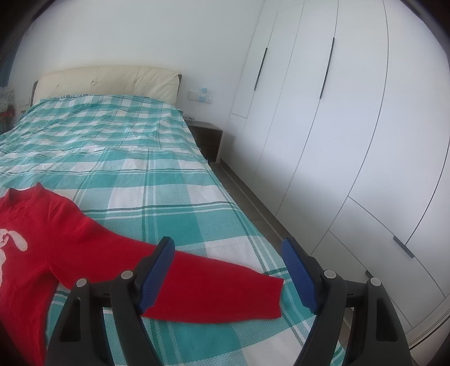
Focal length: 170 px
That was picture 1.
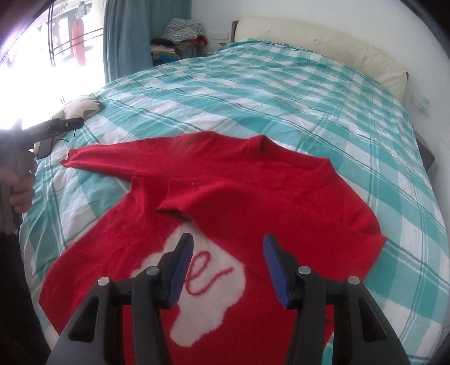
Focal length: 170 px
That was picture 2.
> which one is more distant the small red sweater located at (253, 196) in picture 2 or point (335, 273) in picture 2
small red sweater located at (253, 196) in picture 2
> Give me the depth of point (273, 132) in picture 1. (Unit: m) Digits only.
1.202
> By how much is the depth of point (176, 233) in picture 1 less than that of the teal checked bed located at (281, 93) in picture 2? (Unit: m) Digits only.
0.327
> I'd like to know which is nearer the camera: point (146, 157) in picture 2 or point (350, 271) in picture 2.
point (350, 271) in picture 2
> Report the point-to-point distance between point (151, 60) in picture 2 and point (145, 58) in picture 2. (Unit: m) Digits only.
0.087
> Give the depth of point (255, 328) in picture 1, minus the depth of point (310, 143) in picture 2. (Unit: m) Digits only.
-0.159
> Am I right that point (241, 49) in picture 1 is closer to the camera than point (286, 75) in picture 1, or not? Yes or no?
no
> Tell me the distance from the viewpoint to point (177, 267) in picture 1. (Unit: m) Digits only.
0.216
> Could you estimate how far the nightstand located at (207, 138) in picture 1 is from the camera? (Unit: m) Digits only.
1.513
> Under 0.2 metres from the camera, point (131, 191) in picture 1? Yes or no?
no
